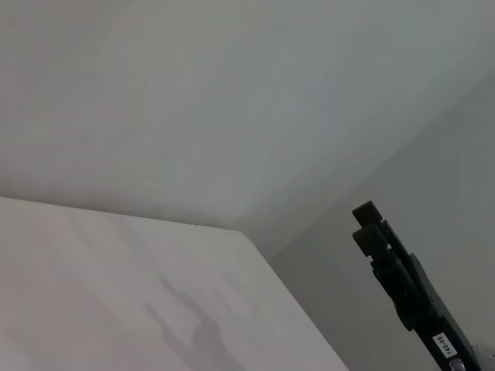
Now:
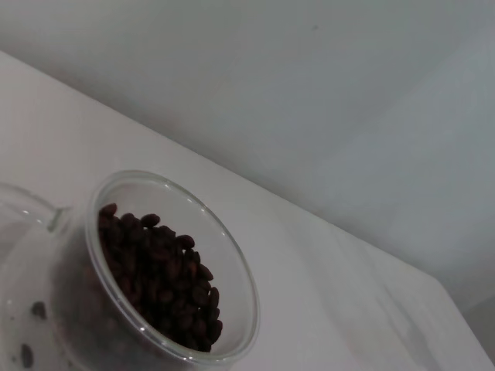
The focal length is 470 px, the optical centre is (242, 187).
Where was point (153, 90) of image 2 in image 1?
out of view
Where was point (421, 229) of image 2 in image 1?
[205, 187]
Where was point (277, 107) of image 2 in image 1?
out of view
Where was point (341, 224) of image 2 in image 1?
[96, 203]
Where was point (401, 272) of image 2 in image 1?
[191, 239]
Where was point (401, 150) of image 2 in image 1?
[141, 100]
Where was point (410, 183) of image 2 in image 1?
[171, 139]
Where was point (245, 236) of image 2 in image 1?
out of view
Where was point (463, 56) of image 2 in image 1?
out of view
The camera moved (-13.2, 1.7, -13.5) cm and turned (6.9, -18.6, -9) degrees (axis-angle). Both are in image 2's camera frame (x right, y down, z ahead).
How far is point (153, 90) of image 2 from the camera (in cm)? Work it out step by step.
In image 1: out of view, so can't triangulate
Depth by eye ~ 39.4 cm
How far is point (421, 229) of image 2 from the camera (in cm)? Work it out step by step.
In image 1: (205, 187)
Lens distortion: small
Without the rotation = (205, 187) rotated by (-6.9, 18.6, 9) degrees = (356, 251)
Shift in x = 356 - 421 = -65 px
Pixels from centre = 356 - 242 = 114 px
Depth = (focal length * move right - pixels from centre * move ahead) / shift = (470 * (-13.2) - 114 * (-13.5)) / (-65) = (-6204 - (-1539)) / (-65) = -4665 / (-65) = 71.8 cm
